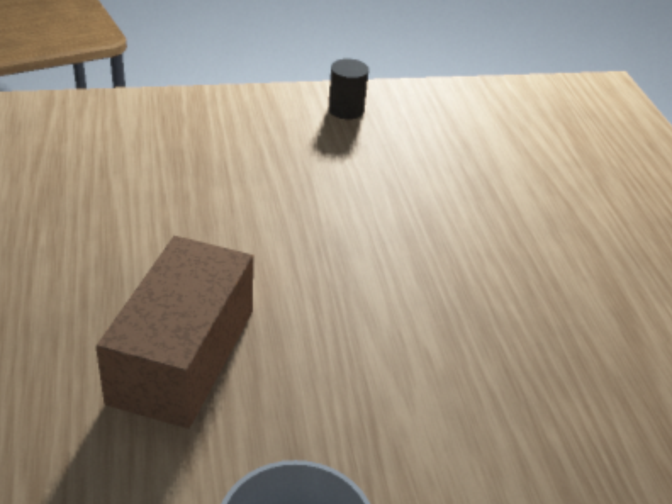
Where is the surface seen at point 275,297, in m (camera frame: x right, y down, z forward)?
(-0.051, 0.039, 0.763)

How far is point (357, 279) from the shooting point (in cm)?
78.9

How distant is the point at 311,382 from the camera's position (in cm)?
69.2

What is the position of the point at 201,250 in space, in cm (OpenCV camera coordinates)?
(-10.5, -0.1, 70.6)

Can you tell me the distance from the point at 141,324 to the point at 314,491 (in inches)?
7.51

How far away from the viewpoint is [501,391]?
700mm

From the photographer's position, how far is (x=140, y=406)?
648mm

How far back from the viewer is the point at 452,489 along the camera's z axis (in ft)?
2.051

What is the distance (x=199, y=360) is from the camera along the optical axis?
0.633 metres

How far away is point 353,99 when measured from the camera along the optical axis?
0.975 meters

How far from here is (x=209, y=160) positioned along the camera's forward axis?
912 millimetres
